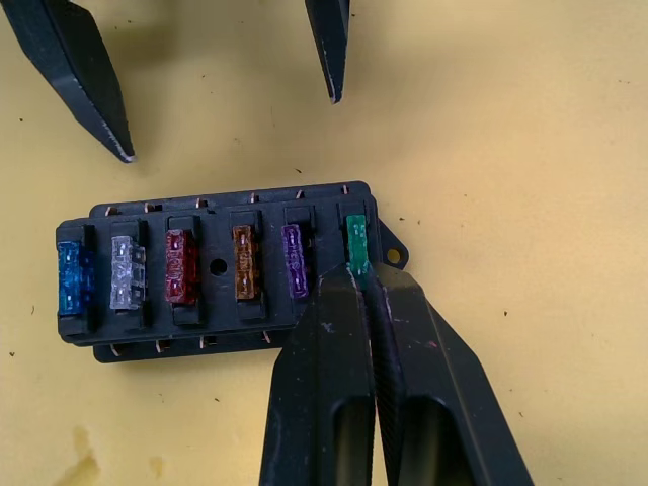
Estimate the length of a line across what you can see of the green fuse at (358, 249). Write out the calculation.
True size ≈ 1.7 cm
Edge pixels: (356, 214), (360, 275)
Apparent size = sqrt((360 - 356)^2 + (275 - 214)^2) = 61 px
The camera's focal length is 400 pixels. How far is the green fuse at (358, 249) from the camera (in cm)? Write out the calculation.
Distance from the camera = focal length * true size / apparent size = 400 * 1.7 / 61 = 11.1 cm
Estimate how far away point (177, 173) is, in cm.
13.9
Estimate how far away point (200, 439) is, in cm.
12.6
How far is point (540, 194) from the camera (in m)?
0.136
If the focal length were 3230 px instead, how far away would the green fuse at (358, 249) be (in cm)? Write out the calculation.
Distance from the camera = focal length * true size / apparent size = 3230 * 1.7 / 61 = 90.0 cm
